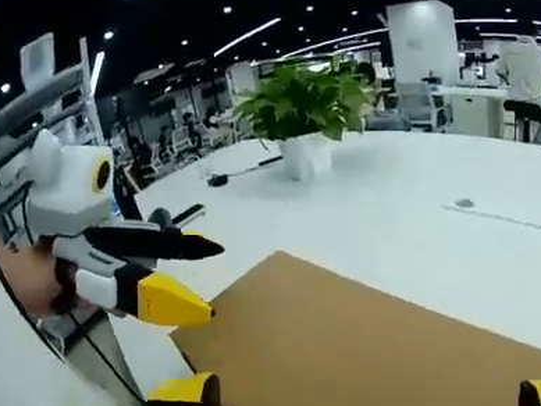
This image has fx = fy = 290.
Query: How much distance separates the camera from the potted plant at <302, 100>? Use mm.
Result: 724 mm.
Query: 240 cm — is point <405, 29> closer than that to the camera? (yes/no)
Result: No.
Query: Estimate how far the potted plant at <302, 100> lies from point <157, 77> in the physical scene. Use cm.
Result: 594.7 cm.
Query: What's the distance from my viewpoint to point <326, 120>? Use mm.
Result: 725 mm.
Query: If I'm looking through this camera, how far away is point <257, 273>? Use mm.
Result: 305 mm.
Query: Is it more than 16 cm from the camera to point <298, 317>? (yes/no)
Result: Yes.
